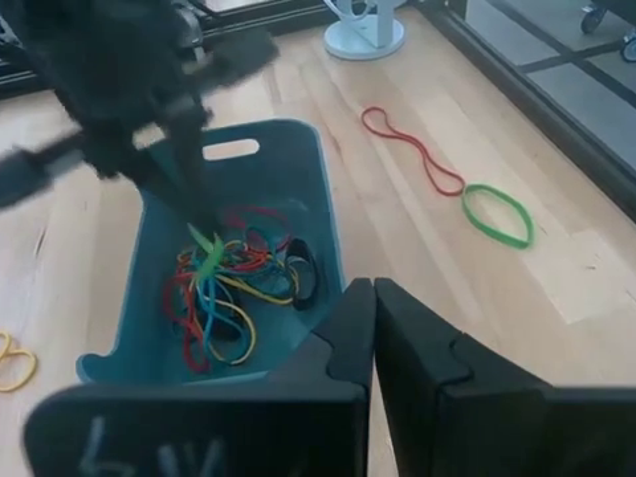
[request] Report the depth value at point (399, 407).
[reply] 8.2 centimeters
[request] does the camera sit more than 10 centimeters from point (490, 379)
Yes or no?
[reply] no
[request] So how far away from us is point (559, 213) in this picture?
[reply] 34.3 centimeters
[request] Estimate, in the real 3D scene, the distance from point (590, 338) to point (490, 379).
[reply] 26.7 centimeters
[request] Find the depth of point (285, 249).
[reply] 34.6 centimeters
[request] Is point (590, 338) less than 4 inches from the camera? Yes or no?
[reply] no
